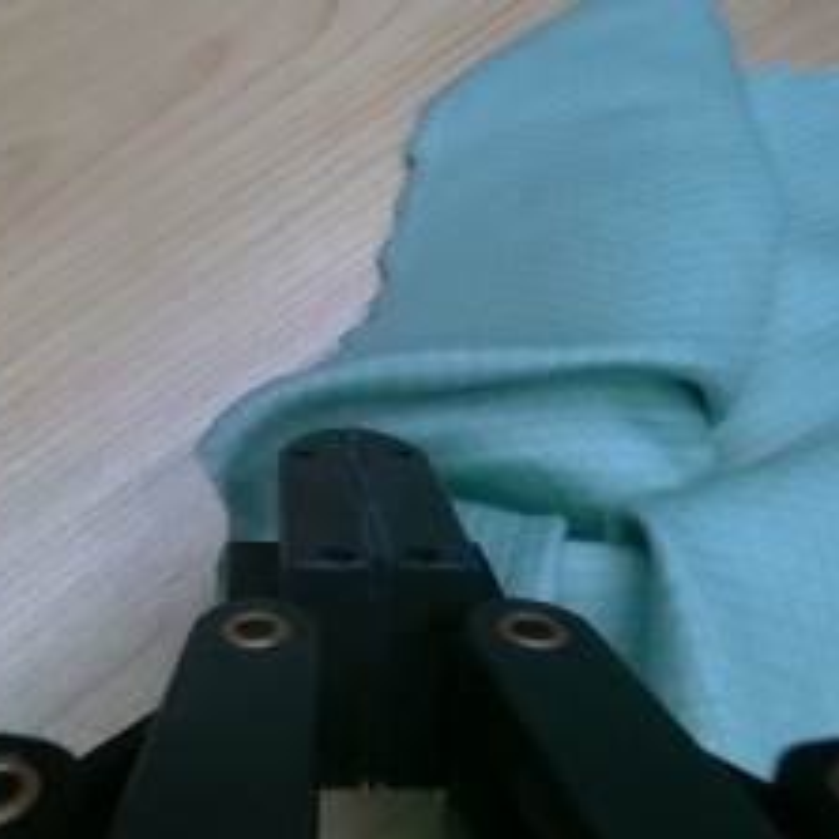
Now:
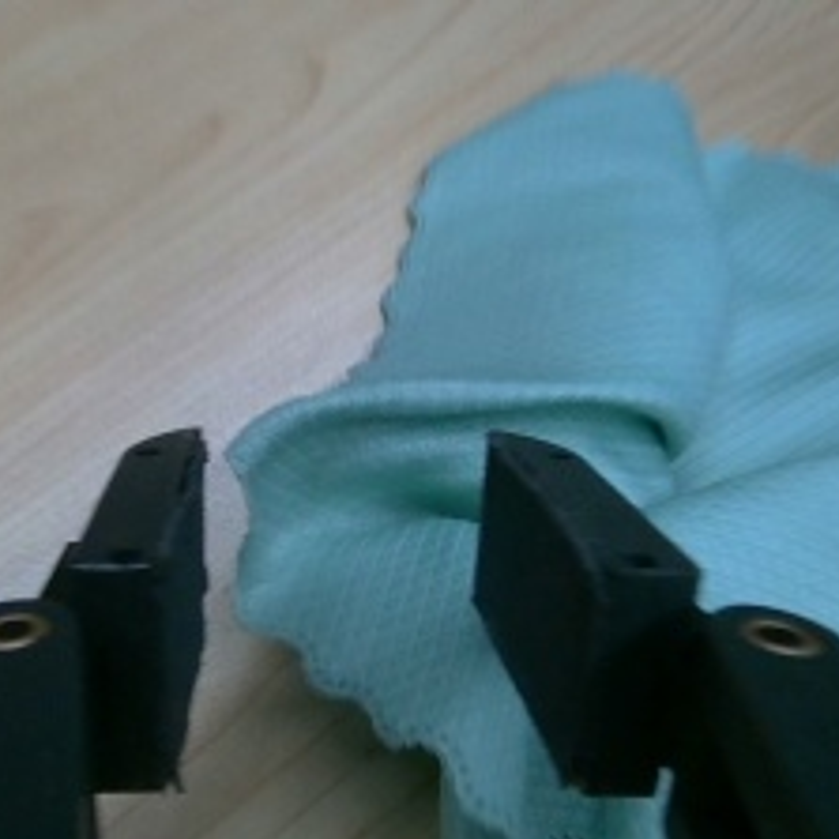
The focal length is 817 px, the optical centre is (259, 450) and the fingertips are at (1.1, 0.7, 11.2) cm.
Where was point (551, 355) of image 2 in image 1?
[570, 312]
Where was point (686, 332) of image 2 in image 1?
[730, 278]
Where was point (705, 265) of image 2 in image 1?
[751, 198]
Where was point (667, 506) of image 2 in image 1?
[713, 485]
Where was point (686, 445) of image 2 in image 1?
[730, 412]
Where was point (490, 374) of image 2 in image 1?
[499, 339]
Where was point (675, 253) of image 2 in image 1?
[715, 186]
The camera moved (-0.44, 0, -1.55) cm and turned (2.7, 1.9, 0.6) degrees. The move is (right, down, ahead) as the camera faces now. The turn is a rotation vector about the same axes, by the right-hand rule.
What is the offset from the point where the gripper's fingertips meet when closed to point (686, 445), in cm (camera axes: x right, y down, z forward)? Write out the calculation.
Same point in image 1: (730, 412)
Lens distortion: small
Corrected for the turn = (730, 412) rotated by (-2.7, -1.9, -0.6) degrees = (694, 446)
Disparity in x = 694 - 686 = 8 px, too small to triangulate
Depth by eye ≈ 14.0 cm
Right of the camera = (x - centre x) × depth / focal length = (686 - 259) × 14.0 / 817 = 7.3 cm
Down from the camera = (y - centre y) × depth / focal length = (445 - 450) × 14.0 / 817 = -0.1 cm
From the fingertips = (right, down, depth) - fingertips = (7.3, -0.1, 14.0) - (1.1, 0.7, 11.2) = (6.2, -0.8, 2.8) cm
Between the fingers? no
